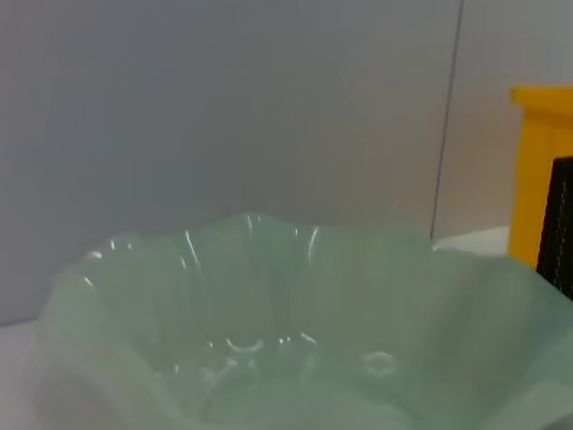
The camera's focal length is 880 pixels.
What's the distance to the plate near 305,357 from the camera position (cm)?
42 centimetres.
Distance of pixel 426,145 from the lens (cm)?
61 centimetres.
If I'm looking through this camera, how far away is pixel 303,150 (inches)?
21 inches.
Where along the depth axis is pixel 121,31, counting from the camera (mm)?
446 millimetres.
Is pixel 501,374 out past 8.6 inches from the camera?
Yep.
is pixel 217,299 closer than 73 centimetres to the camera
Yep.
